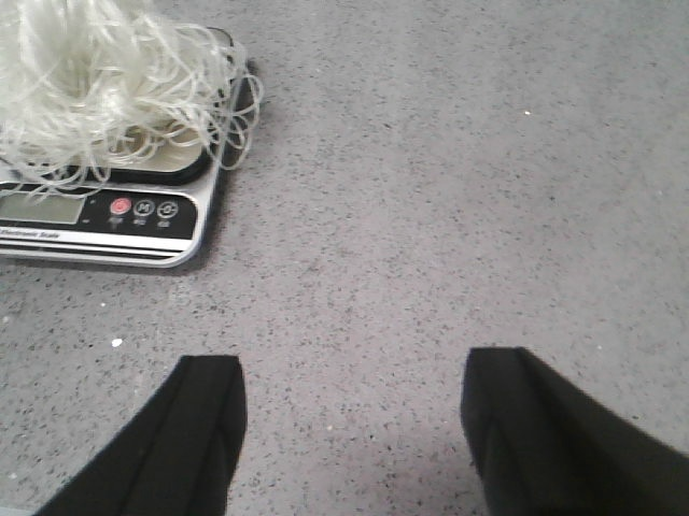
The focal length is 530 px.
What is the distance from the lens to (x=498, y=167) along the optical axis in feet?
1.220

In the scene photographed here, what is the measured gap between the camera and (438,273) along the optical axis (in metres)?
0.327

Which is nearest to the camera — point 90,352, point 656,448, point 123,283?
point 656,448

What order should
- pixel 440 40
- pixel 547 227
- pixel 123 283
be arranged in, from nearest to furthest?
pixel 123 283
pixel 547 227
pixel 440 40

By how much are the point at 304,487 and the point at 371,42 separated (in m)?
0.342

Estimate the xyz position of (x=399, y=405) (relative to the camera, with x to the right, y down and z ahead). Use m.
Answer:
(0.031, 0.086, 0.285)

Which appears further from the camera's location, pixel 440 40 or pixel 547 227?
pixel 440 40

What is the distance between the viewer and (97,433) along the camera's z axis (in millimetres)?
277

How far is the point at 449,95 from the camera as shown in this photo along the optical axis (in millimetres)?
409

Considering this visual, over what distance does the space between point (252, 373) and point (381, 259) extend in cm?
10.4

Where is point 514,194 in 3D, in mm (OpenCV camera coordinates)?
(117, -35, 359)

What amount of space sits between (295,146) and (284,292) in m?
0.117

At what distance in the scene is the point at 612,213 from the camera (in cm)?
35.1

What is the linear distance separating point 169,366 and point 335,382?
93mm

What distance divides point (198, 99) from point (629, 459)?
0.318 metres

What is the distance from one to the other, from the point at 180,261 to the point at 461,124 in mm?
224

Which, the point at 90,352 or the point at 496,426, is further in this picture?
the point at 90,352

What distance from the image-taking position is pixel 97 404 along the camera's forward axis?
284 mm

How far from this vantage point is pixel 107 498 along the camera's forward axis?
0.231ft

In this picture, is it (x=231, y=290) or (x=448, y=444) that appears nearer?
(x=448, y=444)

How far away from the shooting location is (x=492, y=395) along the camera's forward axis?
95 mm

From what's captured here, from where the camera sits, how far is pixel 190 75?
1.054 feet

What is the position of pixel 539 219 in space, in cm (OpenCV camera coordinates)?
(13.0, -1.7, 34.8)
